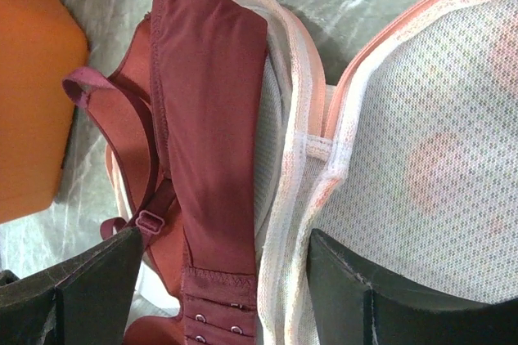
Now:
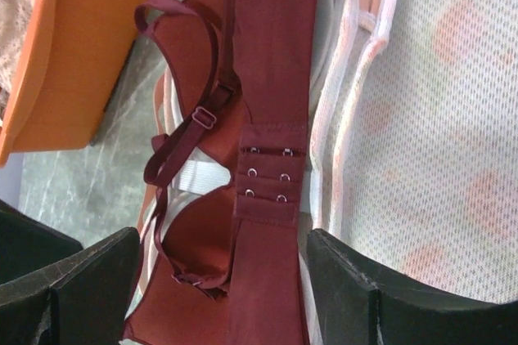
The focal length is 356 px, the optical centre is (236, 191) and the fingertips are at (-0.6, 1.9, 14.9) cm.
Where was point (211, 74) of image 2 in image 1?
[152, 170]
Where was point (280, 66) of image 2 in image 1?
[219, 213]
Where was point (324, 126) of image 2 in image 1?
[271, 287]
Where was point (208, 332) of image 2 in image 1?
out of view
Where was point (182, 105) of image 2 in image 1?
[130, 195]
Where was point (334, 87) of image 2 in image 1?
[281, 242]
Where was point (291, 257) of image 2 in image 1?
out of view
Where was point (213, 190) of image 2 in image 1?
[162, 318]
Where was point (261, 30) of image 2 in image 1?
[192, 152]
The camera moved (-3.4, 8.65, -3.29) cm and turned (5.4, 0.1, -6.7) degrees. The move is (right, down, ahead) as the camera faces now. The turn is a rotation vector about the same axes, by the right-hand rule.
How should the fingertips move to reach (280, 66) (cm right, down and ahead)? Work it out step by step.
Match in image 1: (219, 213)
Lens distortion: small
Without the rotation = (219, 213) rotated by (-5.4, -0.1, 6.7) degrees = (214, 245)
Disparity in y = 245 − 66 = 179 px
Pixels from centre = 245 − 191 = 54 px
Depth = (focal length × move down − pixels from centre × move ahead) ÷ disparity = (356 × 8.65 − 54 × (-3.29)) ÷ 179 = (3079.4 − (-177.66)) ÷ 179 = 3257.06 ÷ 179 = 18.2 cm
Right of the camera = (x − centre x) × depth ÷ focal length = (280 − 236) × 18.2 ÷ 356 = 2.2 cm
Down from the camera = (y − centre y) × depth ÷ focal length = (66 − 191) × 18.2 ÷ 356 = -6.4 cm
From the fingertips = (right, down, depth) − fingertips = (2.2, -6.4, 18.2) − (-0.6, 1.9, 14.9) = (2.8, -8.3, 3.3) cm
Would the fingertips close on that exact spot? no
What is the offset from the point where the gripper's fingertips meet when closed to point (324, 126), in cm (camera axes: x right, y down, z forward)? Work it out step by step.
Match in image 1: (271, 287)
Lens distortion: small
Without the rotation = (271, 287) rotated by (-5.4, -0.1, 6.7) degrees = (258, 328)
Disparity in y = 328 − 126 = 202 px
Pixels from centre = 328 − 191 = 137 px
Depth = (focal length × move down − pixels from centre × move ahead) ÷ disparity = (356 × 8.65 − 137 × (-3.29)) ÷ 202 = (3079.4 − (-450.73)) ÷ 202 = 3530.13 ÷ 202 = 17.5 cm
Right of the camera = (x − centre x) × depth ÷ focal length = (324 − 236) × 17.5 ÷ 356 = 4.3 cm
Down from the camera = (y − centre y) × depth ÷ focal length = (126 − 191) × 17.5 ÷ 356 = -3.2 cm
From the fingertips = (right, down, depth) − fingertips = (4.3, -3.2, 17.5) − (-0.6, 1.9, 14.9) = (4.9, -5.1, 2.6) cm
Would the fingertips close on that exact spot? no
